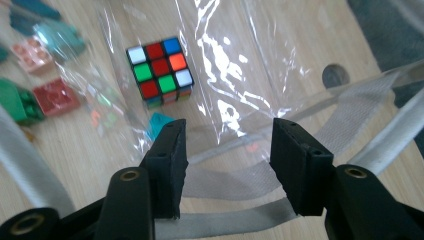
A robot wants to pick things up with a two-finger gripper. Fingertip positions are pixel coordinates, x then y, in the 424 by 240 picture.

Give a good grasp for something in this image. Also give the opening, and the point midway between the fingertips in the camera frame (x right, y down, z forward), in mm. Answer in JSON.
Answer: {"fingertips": [[127, 86], [193, 68]], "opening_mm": 78, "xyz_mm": [-58, -50, 251]}

